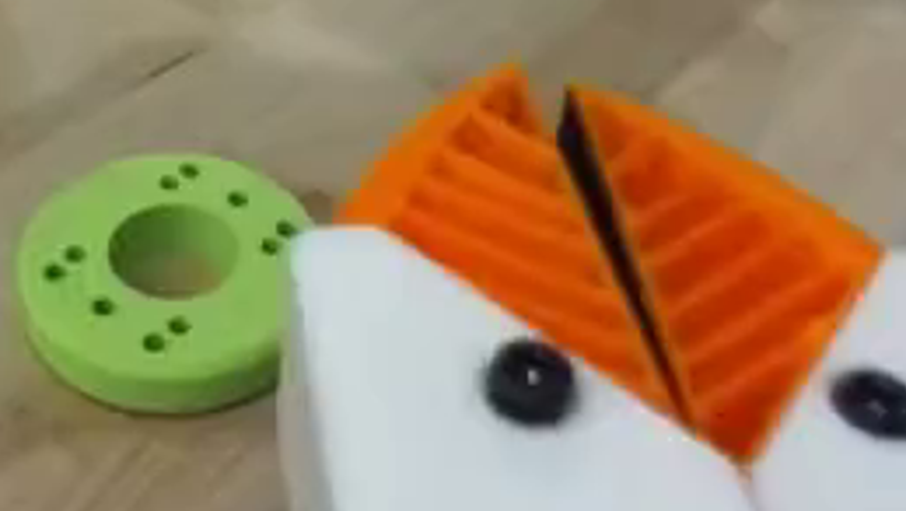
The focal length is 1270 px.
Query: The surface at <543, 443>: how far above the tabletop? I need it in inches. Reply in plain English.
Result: Its height is 8.2 inches.
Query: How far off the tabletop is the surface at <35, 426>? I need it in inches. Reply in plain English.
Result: Its height is 0.0 inches.
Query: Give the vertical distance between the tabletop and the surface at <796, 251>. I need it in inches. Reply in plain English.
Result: It's 8.1 inches up.
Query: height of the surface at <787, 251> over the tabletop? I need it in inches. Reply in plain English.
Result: Its height is 8.1 inches.
